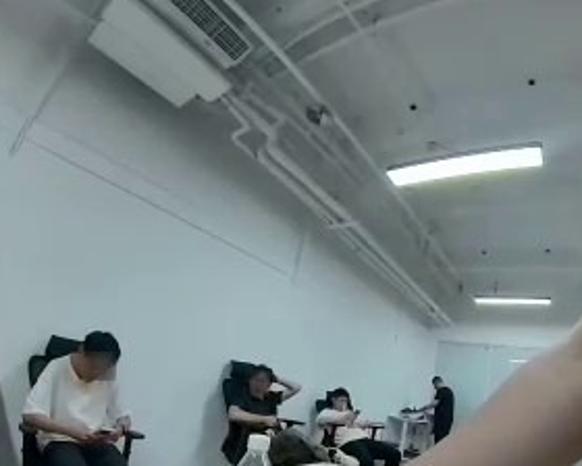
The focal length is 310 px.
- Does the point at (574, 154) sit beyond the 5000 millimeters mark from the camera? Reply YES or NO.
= NO
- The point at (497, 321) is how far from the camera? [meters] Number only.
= 4.747
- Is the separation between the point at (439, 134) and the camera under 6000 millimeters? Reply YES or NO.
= YES
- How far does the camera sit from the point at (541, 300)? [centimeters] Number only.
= 405.5
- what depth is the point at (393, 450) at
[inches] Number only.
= 97.1
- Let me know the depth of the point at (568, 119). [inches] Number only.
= 88.4
